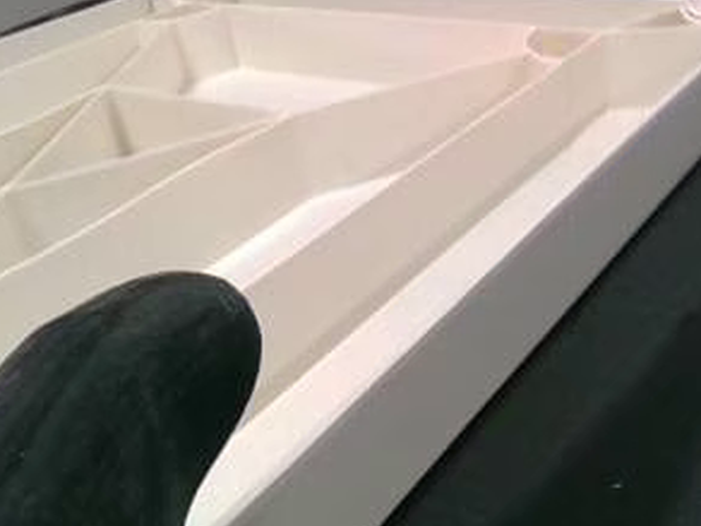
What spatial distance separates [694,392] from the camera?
21.3 centimetres

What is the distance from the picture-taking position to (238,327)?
0.097 metres

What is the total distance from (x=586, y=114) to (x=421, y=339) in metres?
0.177

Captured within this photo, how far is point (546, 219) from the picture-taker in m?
0.231

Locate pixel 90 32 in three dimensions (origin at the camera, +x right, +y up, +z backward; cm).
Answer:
(-12.4, 11.1, -47.5)

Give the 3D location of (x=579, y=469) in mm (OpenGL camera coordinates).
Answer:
(47, -42, -198)

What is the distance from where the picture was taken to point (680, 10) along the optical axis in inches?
14.23

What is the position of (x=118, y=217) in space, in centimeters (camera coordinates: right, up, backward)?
(-5.9, 1.2, -25.8)

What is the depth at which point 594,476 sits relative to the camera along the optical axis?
19.6cm

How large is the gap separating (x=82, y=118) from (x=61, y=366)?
34.0 centimetres

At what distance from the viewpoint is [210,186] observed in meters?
0.287

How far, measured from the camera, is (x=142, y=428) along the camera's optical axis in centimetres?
7.5

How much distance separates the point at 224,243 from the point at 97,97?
0.152 m

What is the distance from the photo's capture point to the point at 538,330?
234mm

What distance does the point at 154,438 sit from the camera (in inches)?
3.05
